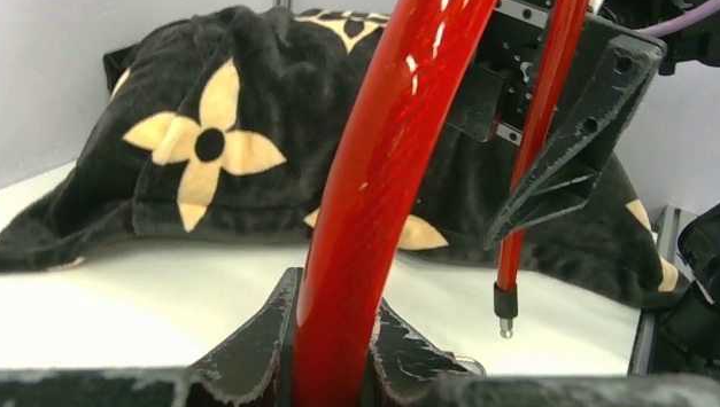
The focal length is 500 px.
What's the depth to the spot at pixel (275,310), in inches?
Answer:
It's 4.2 inches away.
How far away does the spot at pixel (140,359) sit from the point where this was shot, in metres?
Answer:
About 0.411 metres from the camera.
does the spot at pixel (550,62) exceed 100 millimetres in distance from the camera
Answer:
yep
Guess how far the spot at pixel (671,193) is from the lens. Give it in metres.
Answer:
Around 0.747 metres.
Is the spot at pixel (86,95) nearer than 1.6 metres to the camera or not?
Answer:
yep
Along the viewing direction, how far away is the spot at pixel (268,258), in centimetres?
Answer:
Maybe 54.4 centimetres.
